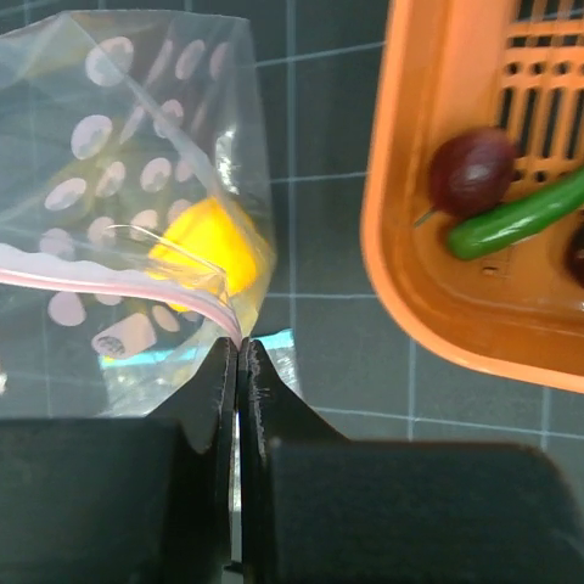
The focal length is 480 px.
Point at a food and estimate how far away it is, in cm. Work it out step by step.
Position in the image: (471, 169)
Edge pixels: (473, 130), (473, 215)
Size in pixels = 215 − 130 = 85 px
Real size ≈ 5.8 cm
Distance from the camera = focal length × real size ÷ size in pixels = 480 × 5.8 ÷ 85 = 32.8 cm
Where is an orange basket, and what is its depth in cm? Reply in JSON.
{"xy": [542, 69], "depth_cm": 34.6}
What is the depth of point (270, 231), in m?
0.44
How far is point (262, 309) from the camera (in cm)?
46.1
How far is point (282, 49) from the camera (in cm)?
42.7
